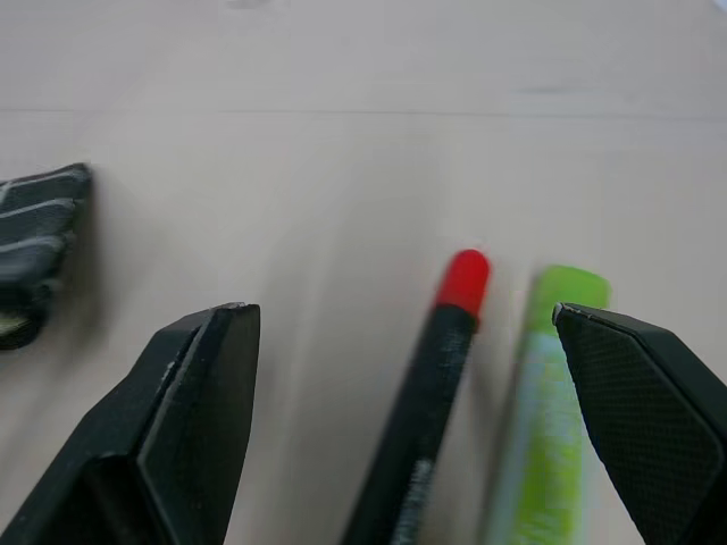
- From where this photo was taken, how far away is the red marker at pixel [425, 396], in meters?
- About 0.131 m.
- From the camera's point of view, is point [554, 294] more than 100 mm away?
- Yes.
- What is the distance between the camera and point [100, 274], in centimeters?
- About 18.1 cm.
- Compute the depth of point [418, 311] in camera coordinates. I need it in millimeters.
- About 166 mm.
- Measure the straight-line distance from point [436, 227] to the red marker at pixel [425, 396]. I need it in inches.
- About 3.2 in.
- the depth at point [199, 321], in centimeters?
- About 7.6 cm.
